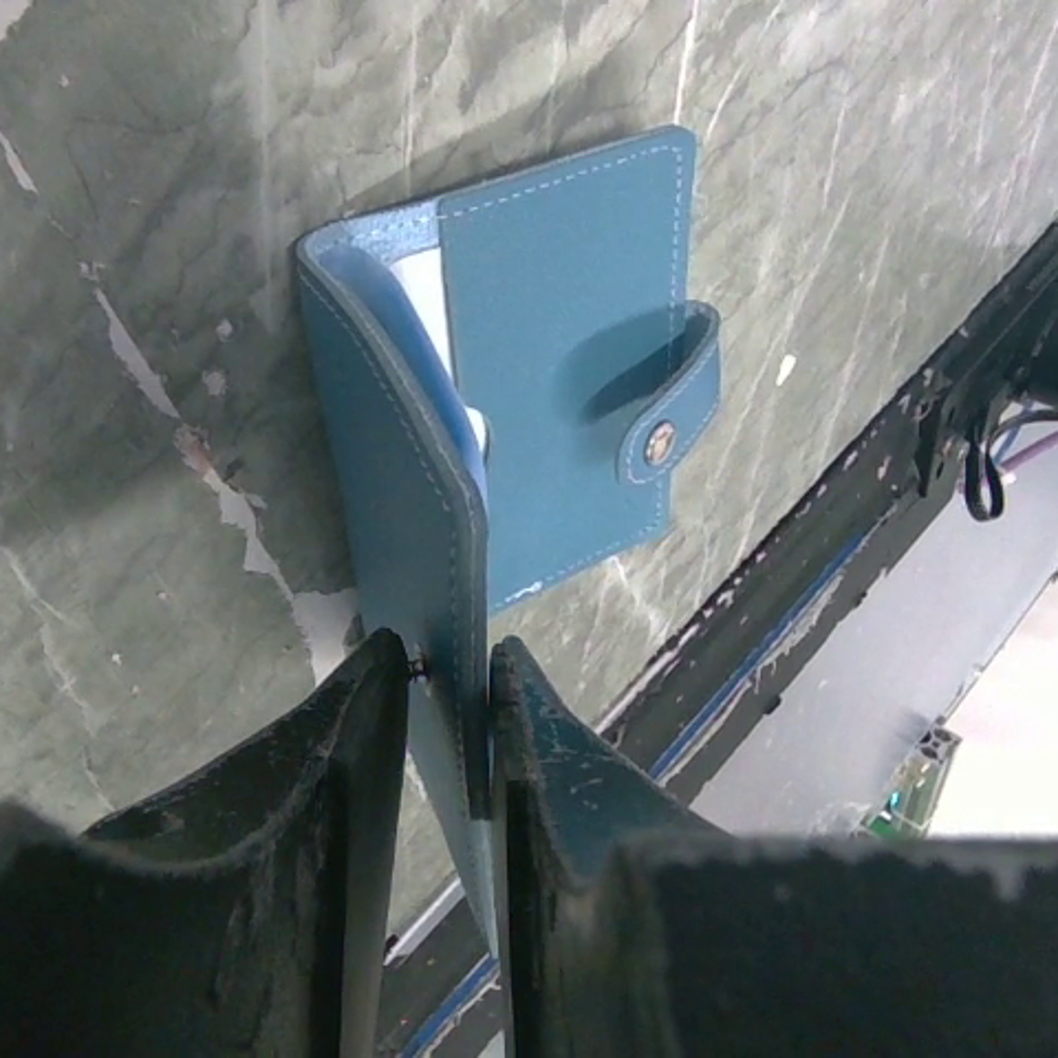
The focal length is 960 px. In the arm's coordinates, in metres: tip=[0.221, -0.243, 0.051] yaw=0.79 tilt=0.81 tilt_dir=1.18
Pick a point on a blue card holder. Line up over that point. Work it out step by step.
Blue card holder: pixel (512, 340)
Spot straight below the gripper: (271, 518)
Error right in the picture ≈ 0.055 m
Error up in the picture ≈ 0.022 m
Picture right, in the arm's axes = (cos(yaw), sin(yaw)) = (cos(0.79), sin(0.79)) = (0.704, 0.710)
Picture up, in the arm's axes = (-sin(yaw), cos(yaw)) = (-0.710, 0.704)
Move = error right × picture right + error up × picture up = 0.055 × (0.704, 0.710) + 0.022 × (-0.710, 0.704) = (0.023, 0.055) m
Target = tip + move = (0.221, -0.243) + (0.023, 0.055) = (0.244, -0.188) m
Length of the move = √(0.023² + 0.055²) = 0.060 m
Lined up before the move (within 0.02 m)? 0.060 ≥ 0.02, so no
